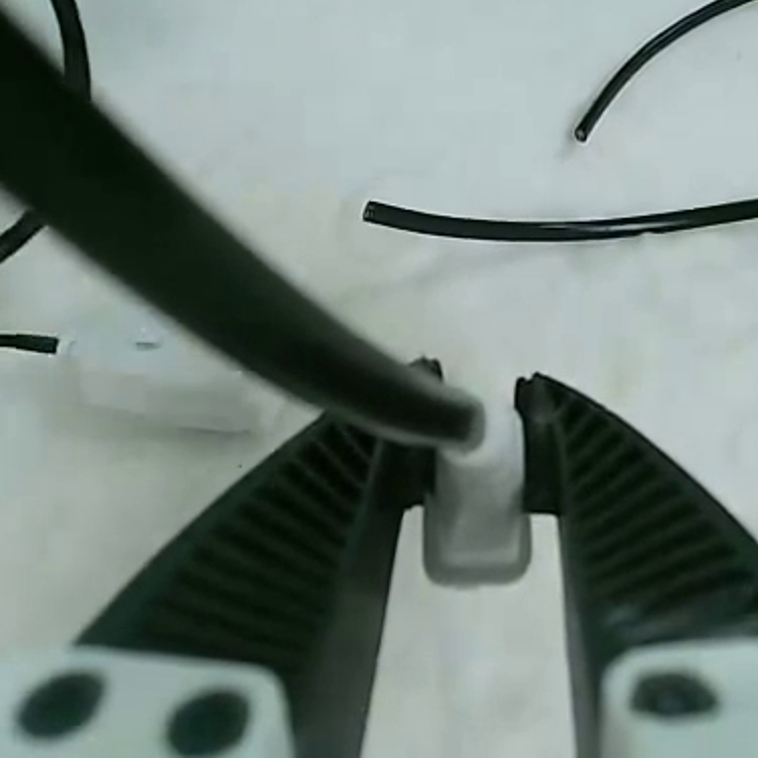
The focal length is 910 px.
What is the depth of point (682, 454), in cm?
22.0
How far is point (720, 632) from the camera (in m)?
0.082
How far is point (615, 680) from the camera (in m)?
0.075
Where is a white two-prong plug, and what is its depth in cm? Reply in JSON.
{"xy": [478, 527], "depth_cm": 12.3}
